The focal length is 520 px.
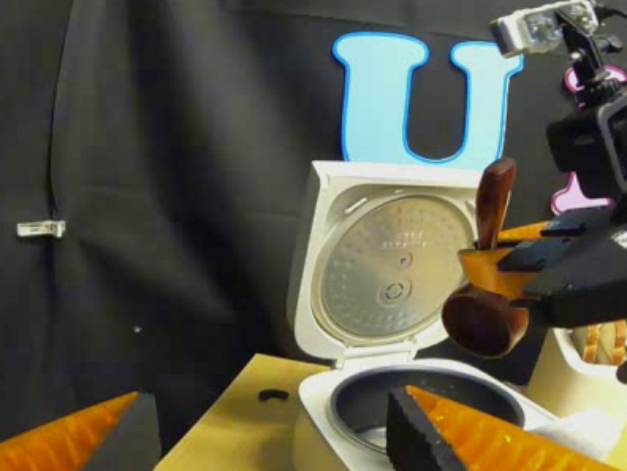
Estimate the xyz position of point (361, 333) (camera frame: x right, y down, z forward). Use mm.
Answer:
(56, 128, 569)

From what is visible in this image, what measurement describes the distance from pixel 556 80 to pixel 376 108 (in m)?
0.331

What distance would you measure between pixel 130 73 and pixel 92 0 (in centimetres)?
18.5

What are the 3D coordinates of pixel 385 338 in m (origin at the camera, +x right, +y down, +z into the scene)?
(0.086, 0.139, 0.586)

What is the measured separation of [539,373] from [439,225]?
38.1cm

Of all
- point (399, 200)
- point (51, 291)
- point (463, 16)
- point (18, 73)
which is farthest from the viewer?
point (51, 291)

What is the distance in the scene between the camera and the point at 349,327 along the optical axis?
55.8 cm

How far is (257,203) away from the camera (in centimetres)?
86.0

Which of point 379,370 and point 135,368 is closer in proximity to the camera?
point 379,370

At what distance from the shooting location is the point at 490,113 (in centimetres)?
79.9

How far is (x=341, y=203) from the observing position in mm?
479

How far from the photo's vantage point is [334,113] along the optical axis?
32.57 inches

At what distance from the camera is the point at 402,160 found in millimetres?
831

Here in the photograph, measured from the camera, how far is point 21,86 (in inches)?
27.96

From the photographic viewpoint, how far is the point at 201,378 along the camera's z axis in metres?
0.963

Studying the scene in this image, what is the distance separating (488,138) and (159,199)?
59.2 cm

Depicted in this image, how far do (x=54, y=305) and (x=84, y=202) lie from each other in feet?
0.792

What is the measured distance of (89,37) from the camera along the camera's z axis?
2.608 feet

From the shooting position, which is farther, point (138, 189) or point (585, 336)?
point (138, 189)

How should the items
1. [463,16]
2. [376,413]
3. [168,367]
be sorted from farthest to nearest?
1. [168,367]
2. [463,16]
3. [376,413]

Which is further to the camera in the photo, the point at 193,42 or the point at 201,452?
the point at 193,42

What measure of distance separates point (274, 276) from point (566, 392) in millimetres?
524

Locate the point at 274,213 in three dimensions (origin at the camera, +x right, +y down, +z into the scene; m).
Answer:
(-0.066, -0.042, 0.860)
